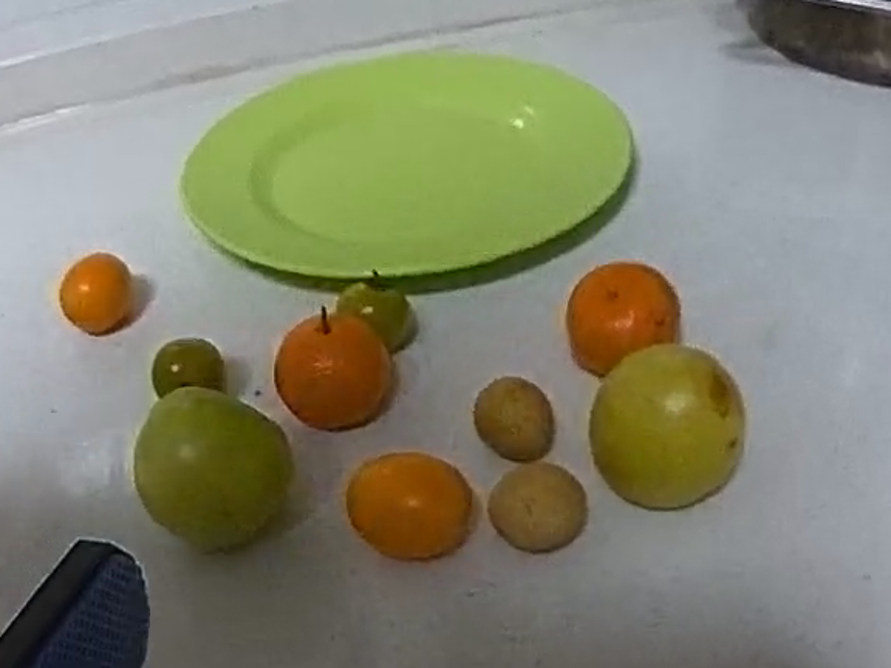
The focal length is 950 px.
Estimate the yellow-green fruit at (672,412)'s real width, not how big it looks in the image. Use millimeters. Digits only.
47

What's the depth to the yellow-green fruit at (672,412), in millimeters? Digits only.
274

